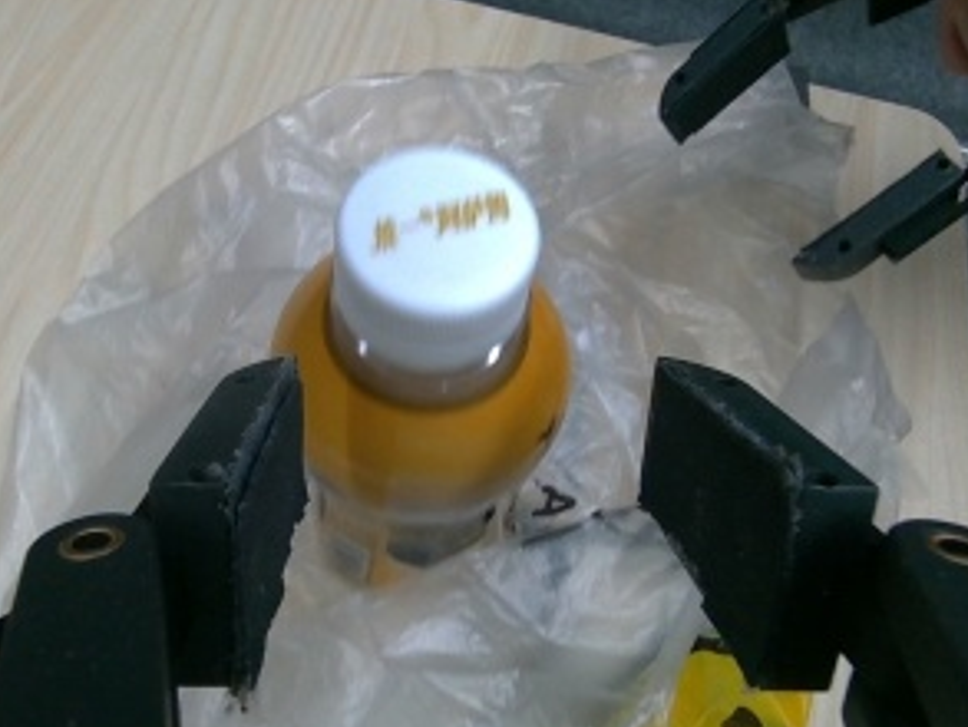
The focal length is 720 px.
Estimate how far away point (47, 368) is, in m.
0.23
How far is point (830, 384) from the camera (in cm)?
21.3
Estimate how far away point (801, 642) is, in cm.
7.3
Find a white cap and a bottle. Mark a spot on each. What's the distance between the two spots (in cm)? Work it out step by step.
White cap: at (441, 223), depth ≈ 10.1 cm
Bottle: at (421, 328), depth ≈ 10.0 cm
Offset in the image plane ≈ 1.5 cm
Depth offset = 10.1 − 10.0 = 0.1 cm
Total distance = √(offset in the image plane² + depth offset²) = √(1.5² + 0.1²) = 1.5 cm
